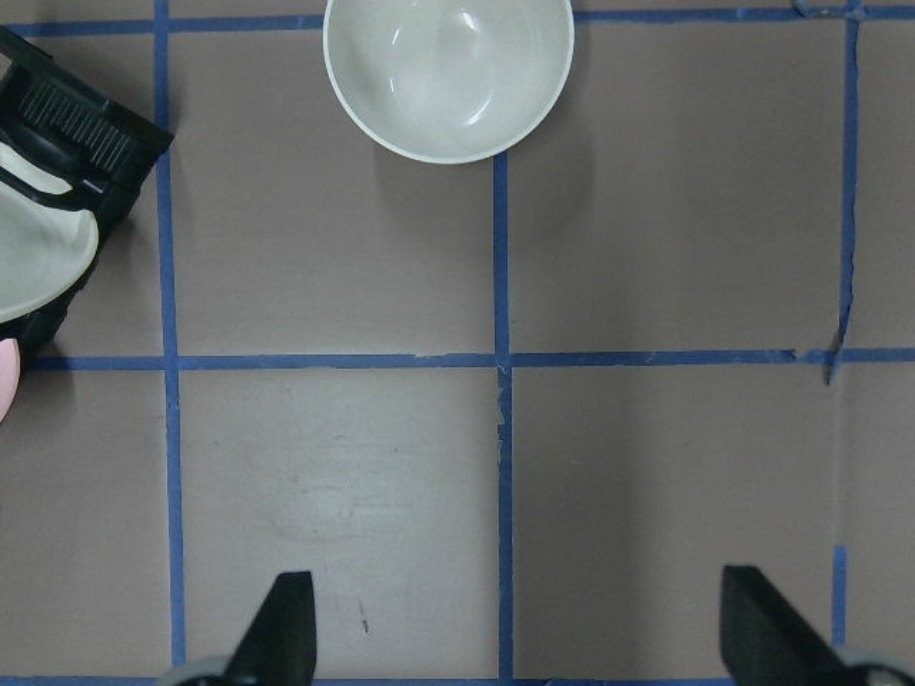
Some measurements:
Hey, is the pink plate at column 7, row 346 within 60 centimeters of your fingertips right now? Answer yes or no. -> yes
